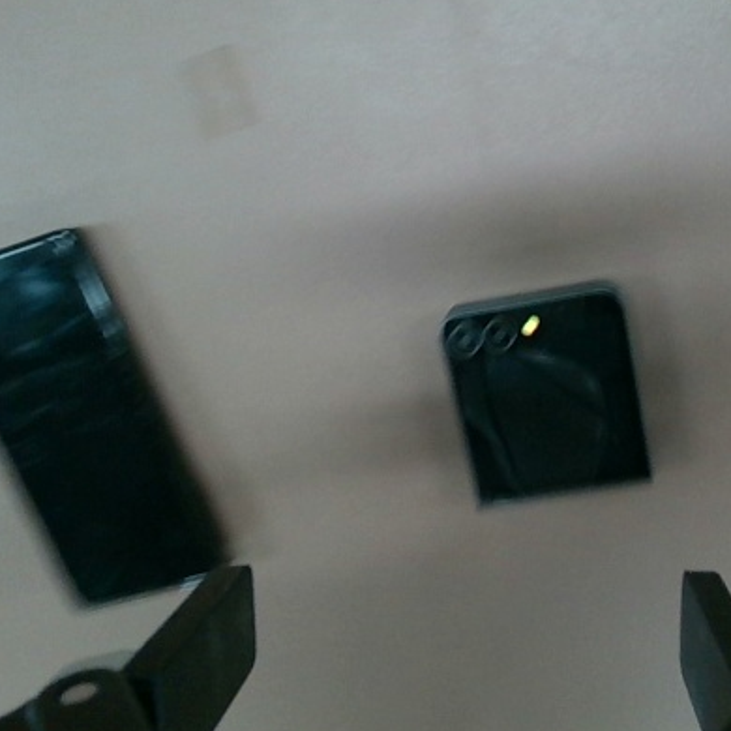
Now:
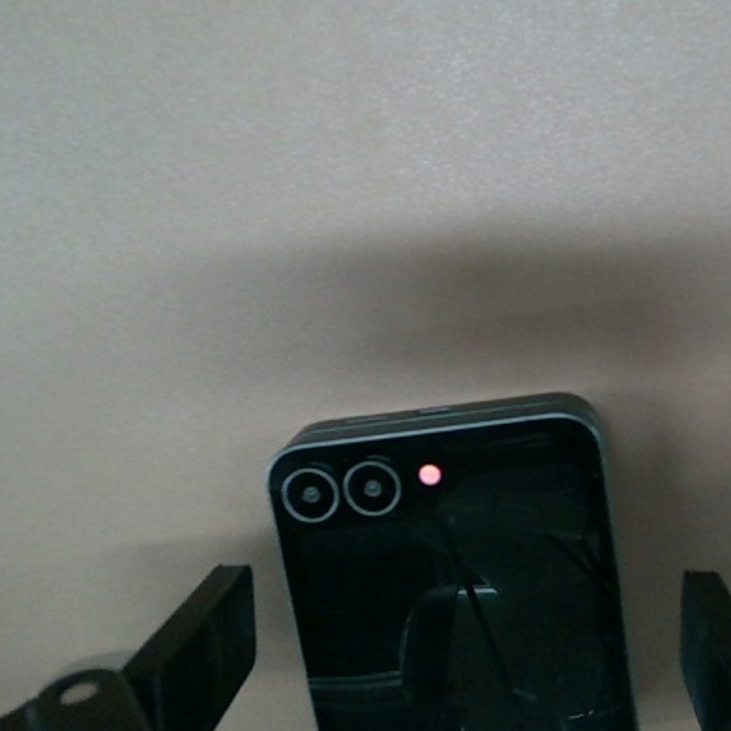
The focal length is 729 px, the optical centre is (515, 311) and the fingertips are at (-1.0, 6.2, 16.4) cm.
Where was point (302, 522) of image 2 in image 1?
[461, 357]
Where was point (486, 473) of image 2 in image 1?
[560, 324]
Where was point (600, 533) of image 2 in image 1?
[626, 356]
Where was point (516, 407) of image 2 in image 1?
[573, 283]
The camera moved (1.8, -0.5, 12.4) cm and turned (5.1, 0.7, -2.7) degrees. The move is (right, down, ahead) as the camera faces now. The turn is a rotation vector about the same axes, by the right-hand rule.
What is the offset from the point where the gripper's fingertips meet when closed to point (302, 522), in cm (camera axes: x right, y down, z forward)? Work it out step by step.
Same point in image 1: (461, 357)
Lens distortion: small
With the camera's turn undone = (461, 357) rotated by (-5.1, -0.7, 2.7) degrees = (448, 420)
Shift in x = 448 - 302 = 146 px
Pixels from centre = 448 - 515 = -67 px
Depth = (focal length * move right - pixels from centre * move ahead) / shift = (729 * 1.8 - (-67) * 12.4) / 146 = (1312.2 - (-830.8)) / 146 = 2143 / 146 = 14.7 cm
Right of the camera = (x - centre x) * depth / focal length = (302 - 515) * 14.7 / 729 = -4.3 cm
Down from the camera = (y - centre y) * depth / focal length = (522 - 311) * 14.7 / 729 = 4.3 cm
From the fingertips = (right, down, depth) - fingertips = (-4.3, 4.3, 14.7) - (-1.0, 6.2, 16.4) = (-3.3, -1.9, -1.7) cm
If I closed now, would that point be between the fingertips? no
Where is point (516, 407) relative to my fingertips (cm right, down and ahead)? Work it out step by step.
Same point in image 1: (573, 283)
Lens distortion: small
With the camera's turn undone = (573, 283) rotated by (-5.1, -0.7, 2.7) degrees = (564, 350)
Shift in y = 350 - 407 = -57 px
Pixels from centre = 350 - 311 = 39 px
Depth = (focal length * move down - pixels from centre * move ahead) / shift = (729 * (-0.5) - 39 * 12.4) / (-57) = (-364.5 - 483.6) / (-57) = -848.1 / (-57) = 14.9 cm
Right of the camera = (x - centre x) * depth / focal length = (516 - 515) * 14.9 / 729 = 0.0 cm
Down from the camera = (y - centre y) * depth / focal length = (407 - 311) * 14.9 / 729 = 2.0 cm
From the fingertips = (right, down, depth) - fingertips = (0.0, 2.0, 14.9) - (-1.0, 6.2, 16.4) = (1.0, -4.2, -1.5) cm
If I closed now, would that point be between the fingertips? no
